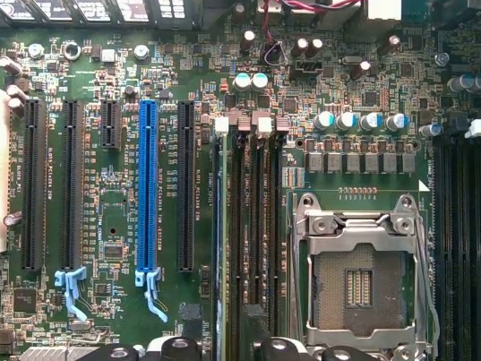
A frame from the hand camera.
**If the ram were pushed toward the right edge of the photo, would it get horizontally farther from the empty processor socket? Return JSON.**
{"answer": "no"}

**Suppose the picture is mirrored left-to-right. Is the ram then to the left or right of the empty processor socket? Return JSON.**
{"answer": "right"}

